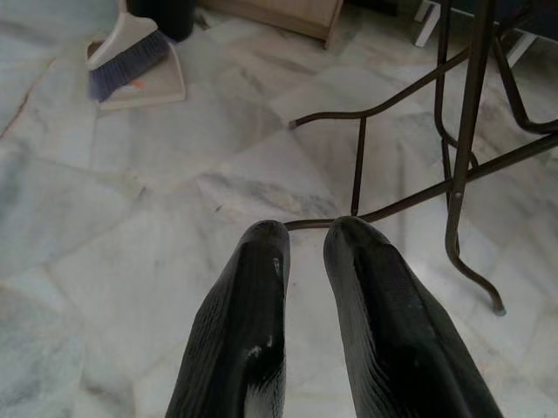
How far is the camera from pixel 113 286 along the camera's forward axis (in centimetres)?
79.0

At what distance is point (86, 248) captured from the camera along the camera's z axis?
2.717ft

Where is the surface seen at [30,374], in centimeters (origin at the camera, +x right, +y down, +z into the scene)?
(-47.4, 30.8, 66.9)

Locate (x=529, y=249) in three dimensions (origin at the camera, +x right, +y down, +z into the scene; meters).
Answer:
(0.743, 0.117, 1.062)

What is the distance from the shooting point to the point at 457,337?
0.206ft

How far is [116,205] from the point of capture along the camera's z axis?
897 millimetres

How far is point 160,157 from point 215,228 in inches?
10.68

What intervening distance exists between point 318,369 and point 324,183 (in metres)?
0.511

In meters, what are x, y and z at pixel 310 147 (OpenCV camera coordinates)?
(0.090, -0.198, 1.119)

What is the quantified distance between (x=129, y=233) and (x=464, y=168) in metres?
0.741

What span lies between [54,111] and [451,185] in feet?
3.468

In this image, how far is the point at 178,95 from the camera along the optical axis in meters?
1.127

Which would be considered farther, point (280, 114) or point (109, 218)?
point (280, 114)

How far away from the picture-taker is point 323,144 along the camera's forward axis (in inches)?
44.65

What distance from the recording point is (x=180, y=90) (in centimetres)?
114.4

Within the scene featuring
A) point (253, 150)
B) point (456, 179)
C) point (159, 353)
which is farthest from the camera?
point (253, 150)

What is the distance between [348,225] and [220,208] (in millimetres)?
870

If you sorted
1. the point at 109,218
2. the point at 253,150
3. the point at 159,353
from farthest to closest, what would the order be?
the point at 253,150, the point at 109,218, the point at 159,353

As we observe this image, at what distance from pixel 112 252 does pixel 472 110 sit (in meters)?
0.792

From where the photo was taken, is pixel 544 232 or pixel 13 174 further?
pixel 544 232

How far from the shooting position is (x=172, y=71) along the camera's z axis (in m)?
1.187

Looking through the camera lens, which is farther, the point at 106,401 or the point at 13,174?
the point at 13,174

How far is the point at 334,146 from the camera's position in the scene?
114.1 cm
